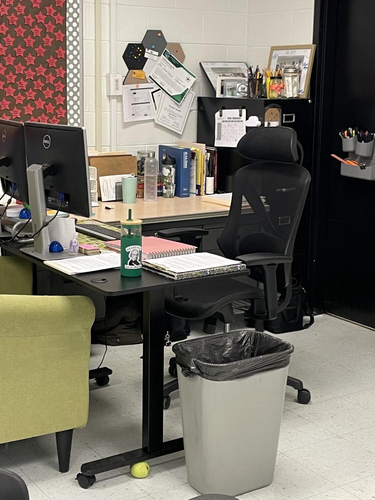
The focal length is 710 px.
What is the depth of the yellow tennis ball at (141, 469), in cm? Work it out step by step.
Edges: (130, 469), (150, 469)
True span ≈ 7.4 cm
Apparent span = 150 - 130 = 20 px
Depth = focal length * true span / apparent span = 710 * 7.4 / 20 = 262.7 cm
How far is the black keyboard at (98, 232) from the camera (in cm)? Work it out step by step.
Edges: (75, 228), (120, 235)
True span ≈ 20.4 cm
Apparent span = sqrt((120 - 75)^2 + (235 - 228)^2) = 46 px
Depth = focal length * true span / apparent span = 710 * 20.4 / 46 = 314.9 cm
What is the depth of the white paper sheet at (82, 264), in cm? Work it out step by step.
Edges: (47, 265), (120, 254)
True span ≈ 27.6 cm
Apparent span = sqrt((120 - 47)^2 + (265 - 254)^2) = 74 px
Depth = focal length * true span / apparent span = 710 * 27.6 / 74 = 264.8 cm
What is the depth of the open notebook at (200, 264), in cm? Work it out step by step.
Edges: (143, 261), (246, 269)
True span ≈ 37.9 cm
Apparent span = sqrt((246 - 143)^2 + (269 - 261)^2) = 103 px
Depth = focal length * true span / apparent span = 710 * 37.9 / 103 = 261.3 cm
